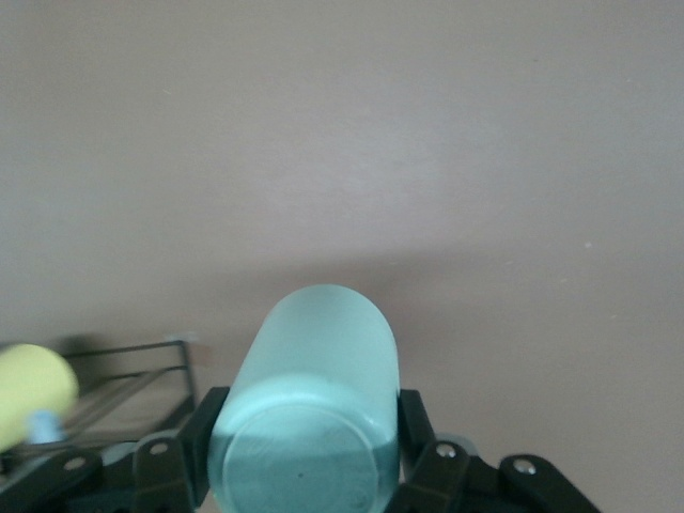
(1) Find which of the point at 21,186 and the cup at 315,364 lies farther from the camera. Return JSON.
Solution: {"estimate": "point at 21,186"}
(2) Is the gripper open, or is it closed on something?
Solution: The gripper is closed around a cup.
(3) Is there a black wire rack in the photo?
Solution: Yes, a black wire rack is at the lower left.
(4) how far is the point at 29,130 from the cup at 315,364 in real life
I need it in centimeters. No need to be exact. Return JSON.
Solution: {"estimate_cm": 46}
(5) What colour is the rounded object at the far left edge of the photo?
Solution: Pale yellow-green
